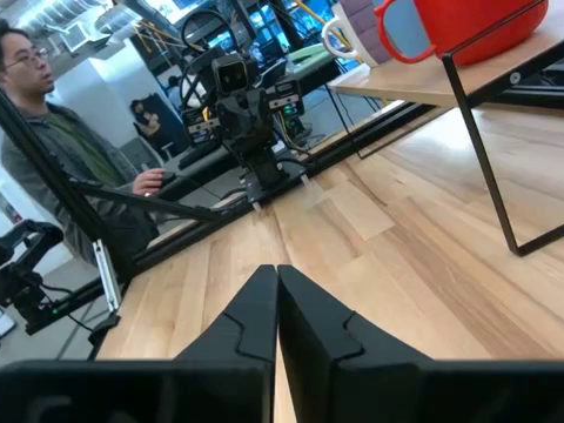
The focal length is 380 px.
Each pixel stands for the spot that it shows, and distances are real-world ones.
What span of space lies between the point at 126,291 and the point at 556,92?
0.769 m

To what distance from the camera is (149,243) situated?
2.841 ft

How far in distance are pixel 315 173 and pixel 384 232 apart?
0.320m

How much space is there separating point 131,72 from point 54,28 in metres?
0.997

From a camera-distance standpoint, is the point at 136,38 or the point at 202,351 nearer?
the point at 202,351

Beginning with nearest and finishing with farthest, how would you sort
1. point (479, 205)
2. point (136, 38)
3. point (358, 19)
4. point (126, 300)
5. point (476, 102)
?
point (476, 102), point (479, 205), point (358, 19), point (126, 300), point (136, 38)

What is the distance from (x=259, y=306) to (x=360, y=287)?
0.343 m

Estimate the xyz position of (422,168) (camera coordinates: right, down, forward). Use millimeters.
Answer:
(199, -61, 567)

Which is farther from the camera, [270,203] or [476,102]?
[270,203]

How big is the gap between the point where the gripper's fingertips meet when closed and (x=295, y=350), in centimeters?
2.8

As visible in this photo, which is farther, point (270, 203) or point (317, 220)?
point (270, 203)

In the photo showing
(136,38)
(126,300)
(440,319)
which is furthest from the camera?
(136,38)

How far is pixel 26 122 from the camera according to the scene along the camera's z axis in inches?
26.69

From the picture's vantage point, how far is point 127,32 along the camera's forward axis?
453.6 cm

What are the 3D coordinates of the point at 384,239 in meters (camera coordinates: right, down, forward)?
(0.119, 0.033, 0.460)

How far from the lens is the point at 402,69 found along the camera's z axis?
1.503ft

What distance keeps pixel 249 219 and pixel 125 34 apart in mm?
4775

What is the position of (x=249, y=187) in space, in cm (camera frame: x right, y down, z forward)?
(-6.8, -4.9, 78.3)

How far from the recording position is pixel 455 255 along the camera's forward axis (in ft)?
1.244

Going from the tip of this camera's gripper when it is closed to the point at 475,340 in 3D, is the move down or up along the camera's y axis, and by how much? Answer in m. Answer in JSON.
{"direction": "down", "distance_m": 0.075}

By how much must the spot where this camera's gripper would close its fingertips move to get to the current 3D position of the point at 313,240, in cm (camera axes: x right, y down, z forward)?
(4.3, 2.1, 43.2)

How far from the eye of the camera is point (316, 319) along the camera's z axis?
0.074 m

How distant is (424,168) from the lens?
1.847 ft

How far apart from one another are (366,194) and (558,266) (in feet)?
0.962

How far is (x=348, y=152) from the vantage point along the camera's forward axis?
2.514 ft

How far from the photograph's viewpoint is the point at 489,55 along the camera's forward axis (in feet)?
1.076

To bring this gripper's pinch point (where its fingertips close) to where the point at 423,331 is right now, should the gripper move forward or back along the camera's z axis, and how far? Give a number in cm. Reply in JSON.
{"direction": "forward", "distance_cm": 20.8}
